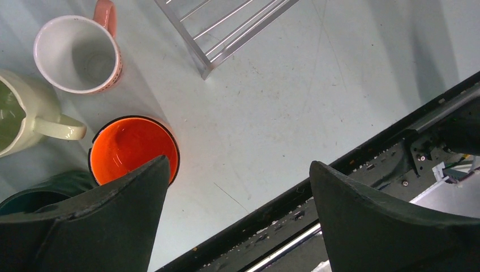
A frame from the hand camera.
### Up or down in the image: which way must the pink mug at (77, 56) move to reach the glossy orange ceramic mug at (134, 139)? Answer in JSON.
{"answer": "down"}

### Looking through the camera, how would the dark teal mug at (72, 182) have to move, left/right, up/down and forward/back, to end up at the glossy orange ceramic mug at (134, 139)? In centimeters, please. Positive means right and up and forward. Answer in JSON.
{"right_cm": 4.2, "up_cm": 4.6, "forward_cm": 5.8}

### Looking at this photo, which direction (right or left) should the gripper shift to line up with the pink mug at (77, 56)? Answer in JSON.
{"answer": "left"}

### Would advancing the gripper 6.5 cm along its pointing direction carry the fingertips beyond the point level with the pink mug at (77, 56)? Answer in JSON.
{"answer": false}

